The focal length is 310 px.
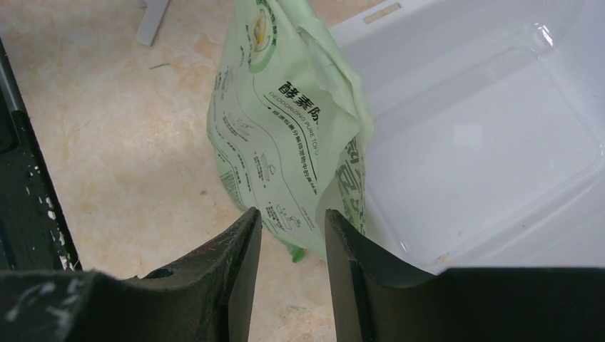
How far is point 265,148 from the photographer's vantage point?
25.0 centimetres

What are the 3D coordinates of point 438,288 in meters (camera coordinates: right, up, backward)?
(0.018, -0.015, -0.040)

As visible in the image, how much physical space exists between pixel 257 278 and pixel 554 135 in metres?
0.44

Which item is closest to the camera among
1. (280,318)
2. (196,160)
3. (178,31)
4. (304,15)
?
(304,15)

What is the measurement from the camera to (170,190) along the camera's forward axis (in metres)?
0.39

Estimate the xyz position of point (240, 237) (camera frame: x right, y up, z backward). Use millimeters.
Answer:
(-21, -22, -104)

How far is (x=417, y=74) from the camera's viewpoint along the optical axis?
0.41 meters

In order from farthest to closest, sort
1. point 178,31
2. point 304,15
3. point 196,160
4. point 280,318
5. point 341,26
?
point 178,31
point 196,160
point 280,318
point 341,26
point 304,15

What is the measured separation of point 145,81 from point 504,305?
0.46 metres

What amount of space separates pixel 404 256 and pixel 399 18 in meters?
0.27

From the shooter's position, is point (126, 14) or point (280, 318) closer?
point (280, 318)

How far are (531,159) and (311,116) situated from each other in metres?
0.37

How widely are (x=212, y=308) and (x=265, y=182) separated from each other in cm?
20.6

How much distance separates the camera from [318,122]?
19.1cm

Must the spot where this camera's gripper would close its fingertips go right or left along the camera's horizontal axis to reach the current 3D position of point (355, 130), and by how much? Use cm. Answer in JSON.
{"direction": "right", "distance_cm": 3.1}

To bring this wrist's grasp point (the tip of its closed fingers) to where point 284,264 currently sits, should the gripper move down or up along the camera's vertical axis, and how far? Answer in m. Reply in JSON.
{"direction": "down", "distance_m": 0.091}

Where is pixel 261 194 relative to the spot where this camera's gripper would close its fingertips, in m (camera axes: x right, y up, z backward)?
(-0.033, 0.002, -0.130)

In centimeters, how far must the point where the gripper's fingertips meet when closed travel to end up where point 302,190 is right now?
8.4

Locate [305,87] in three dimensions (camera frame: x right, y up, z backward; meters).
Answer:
(0.002, 0.051, -0.184)

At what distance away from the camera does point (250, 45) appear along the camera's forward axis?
21.8cm

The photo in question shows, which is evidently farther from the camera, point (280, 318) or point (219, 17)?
point (219, 17)

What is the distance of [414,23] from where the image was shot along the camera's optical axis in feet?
0.96

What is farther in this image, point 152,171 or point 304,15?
point 152,171

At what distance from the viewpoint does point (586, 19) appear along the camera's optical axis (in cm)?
38.6

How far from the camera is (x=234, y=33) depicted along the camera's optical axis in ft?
0.80

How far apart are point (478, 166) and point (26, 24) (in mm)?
635

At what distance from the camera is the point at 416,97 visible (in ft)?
1.35
